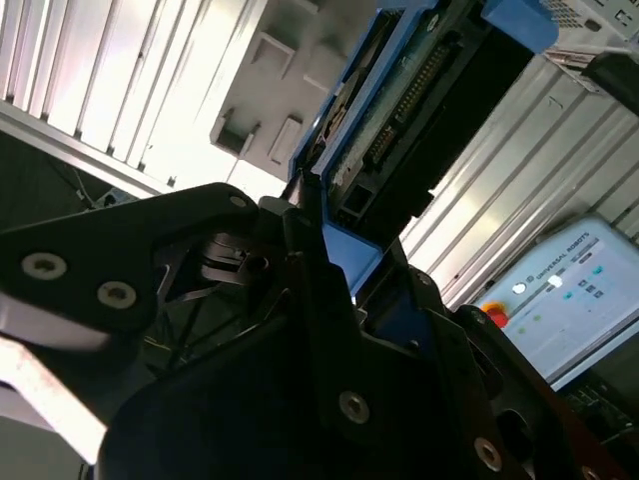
> how far is point [383, 172] from point [463, 323] in real life
Answer in m.
Straight line: 0.051 meters.
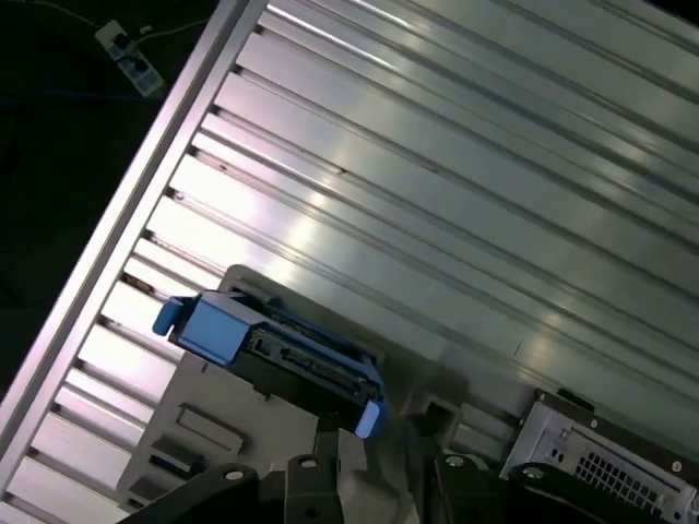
> how far is point [93, 163] from point [246, 88] in real life
Answer in m.
Straight line: 1.042 meters.
